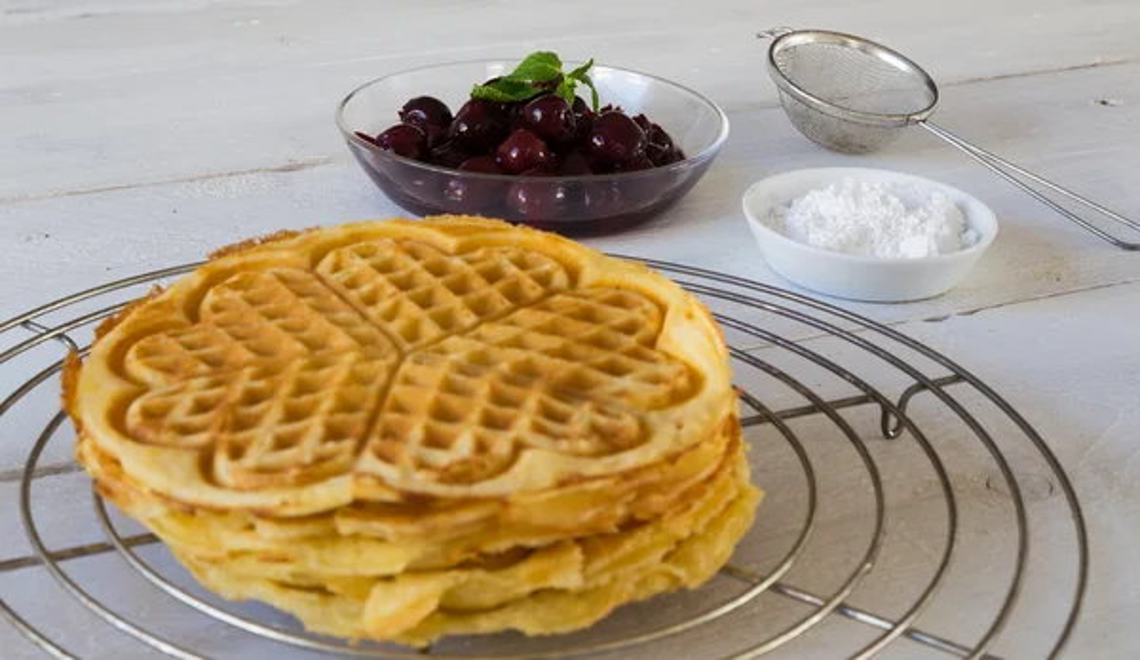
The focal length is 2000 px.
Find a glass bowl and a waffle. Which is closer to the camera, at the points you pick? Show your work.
Glass bowl: at (534, 191), depth ≈ 80.0 cm
Waffle: at (418, 428), depth ≈ 59.2 cm
Depths: 59.2 < 80.0
Closer to the camera: waffle
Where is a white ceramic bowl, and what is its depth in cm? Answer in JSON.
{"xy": [861, 267], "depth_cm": 77.6}
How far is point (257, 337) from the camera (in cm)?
64.3
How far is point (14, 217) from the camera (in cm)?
83.2
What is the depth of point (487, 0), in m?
1.185
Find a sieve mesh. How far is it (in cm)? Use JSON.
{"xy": [855, 78], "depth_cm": 99.0}
